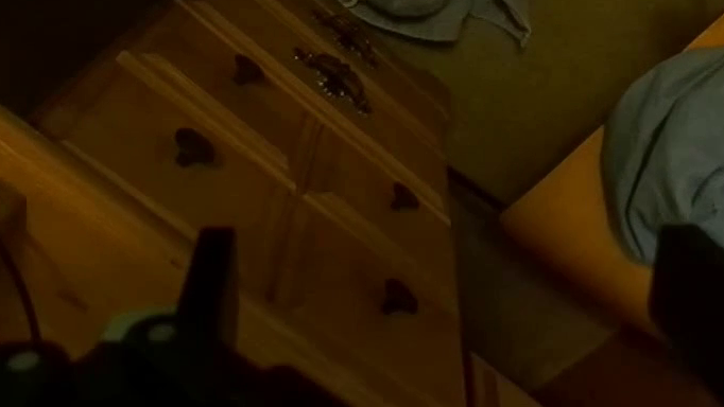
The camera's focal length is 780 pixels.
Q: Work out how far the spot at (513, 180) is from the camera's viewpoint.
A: about 1238 millimeters
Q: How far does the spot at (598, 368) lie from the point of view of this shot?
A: about 1347 millimeters
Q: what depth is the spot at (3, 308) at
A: about 434 millimeters
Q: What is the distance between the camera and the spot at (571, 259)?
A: about 847 millimeters
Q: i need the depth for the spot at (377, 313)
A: about 569 millimeters
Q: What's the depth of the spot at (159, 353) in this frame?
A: about 111 millimeters
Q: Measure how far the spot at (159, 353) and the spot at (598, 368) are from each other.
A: about 1329 millimeters
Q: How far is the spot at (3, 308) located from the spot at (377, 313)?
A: about 254 millimeters
